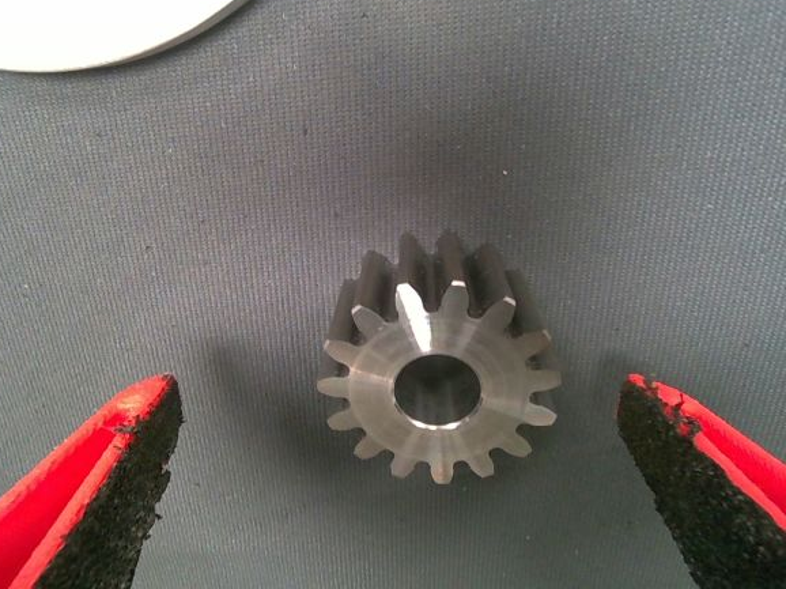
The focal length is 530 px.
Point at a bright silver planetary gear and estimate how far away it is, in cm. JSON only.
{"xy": [400, 361], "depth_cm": 8.6}
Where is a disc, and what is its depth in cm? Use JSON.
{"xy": [7, 3], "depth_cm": 8.5}
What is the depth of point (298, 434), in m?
0.126
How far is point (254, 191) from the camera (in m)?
0.103
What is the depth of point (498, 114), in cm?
9.3
